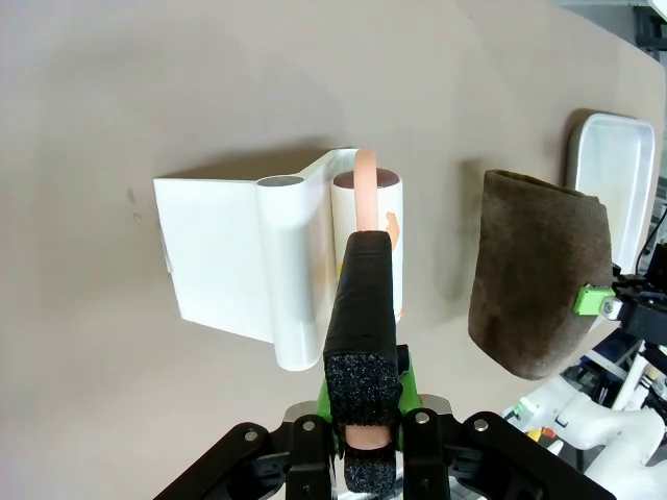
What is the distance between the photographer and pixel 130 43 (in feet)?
0.605

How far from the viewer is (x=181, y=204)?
0.218m

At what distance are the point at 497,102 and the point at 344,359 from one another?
0.322 meters

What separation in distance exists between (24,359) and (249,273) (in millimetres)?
206

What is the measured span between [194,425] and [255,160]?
0.780 feet

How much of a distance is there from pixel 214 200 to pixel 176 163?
4.8 centimetres

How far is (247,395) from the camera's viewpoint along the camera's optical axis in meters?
0.316

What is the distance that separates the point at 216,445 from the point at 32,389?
0.265 meters

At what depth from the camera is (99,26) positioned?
0.560ft

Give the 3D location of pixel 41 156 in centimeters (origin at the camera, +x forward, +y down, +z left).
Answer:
(18.3, -6.2, 18.6)

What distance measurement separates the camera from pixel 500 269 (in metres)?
0.308

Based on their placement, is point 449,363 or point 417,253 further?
point 449,363

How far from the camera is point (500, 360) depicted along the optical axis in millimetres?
320

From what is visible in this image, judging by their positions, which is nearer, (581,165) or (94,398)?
(94,398)

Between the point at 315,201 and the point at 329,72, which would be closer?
the point at 315,201

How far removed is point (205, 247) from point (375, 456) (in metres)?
0.165

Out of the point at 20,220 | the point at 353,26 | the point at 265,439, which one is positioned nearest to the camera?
the point at 265,439

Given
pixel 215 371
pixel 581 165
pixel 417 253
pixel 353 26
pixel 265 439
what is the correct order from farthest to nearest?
pixel 581 165, pixel 417 253, pixel 215 371, pixel 353 26, pixel 265 439

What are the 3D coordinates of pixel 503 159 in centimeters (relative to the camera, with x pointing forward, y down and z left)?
(34.7, -9.6, -17.0)

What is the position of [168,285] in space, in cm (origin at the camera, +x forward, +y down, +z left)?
(25.2, 2.2, 11.8)

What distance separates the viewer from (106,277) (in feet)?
0.752

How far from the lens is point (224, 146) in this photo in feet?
0.773

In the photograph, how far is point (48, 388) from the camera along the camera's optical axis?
232 mm
